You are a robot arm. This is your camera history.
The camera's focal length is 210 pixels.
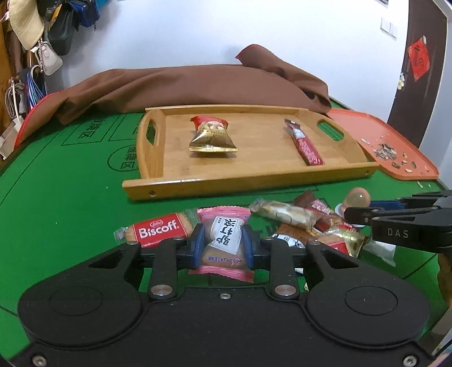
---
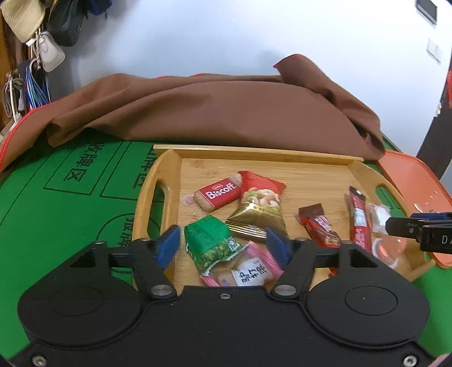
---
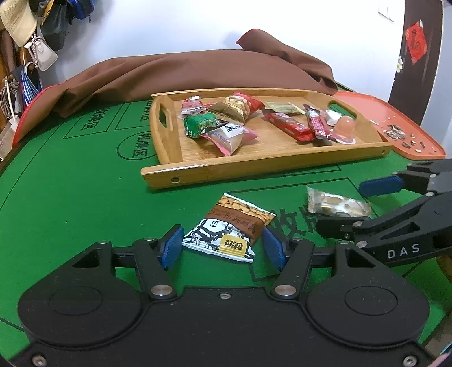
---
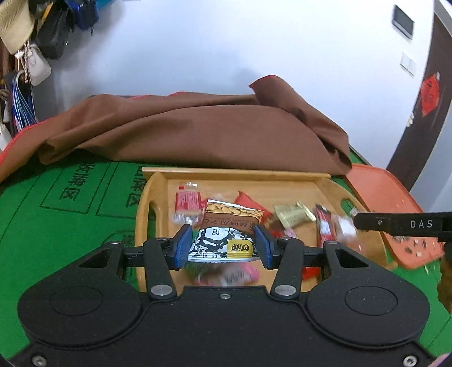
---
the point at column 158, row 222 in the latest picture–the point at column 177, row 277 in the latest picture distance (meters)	0.077
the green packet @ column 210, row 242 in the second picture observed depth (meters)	0.171
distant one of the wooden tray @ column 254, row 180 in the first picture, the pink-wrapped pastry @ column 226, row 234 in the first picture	wooden tray
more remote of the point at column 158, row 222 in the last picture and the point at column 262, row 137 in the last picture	point at column 262, row 137 in the last picture
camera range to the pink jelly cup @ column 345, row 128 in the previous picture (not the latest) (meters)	0.281
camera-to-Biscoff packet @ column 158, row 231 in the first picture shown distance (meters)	0.184
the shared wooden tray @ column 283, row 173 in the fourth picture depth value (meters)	0.389
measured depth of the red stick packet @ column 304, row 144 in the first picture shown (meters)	0.320
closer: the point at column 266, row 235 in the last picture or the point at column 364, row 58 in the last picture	point at column 266, row 235 in the last picture
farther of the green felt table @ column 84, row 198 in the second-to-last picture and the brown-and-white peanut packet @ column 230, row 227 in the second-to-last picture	green felt table
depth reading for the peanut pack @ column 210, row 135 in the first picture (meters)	0.280
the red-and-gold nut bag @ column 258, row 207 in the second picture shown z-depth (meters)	0.201
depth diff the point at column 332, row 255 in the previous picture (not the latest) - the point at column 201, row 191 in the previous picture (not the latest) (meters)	-0.121
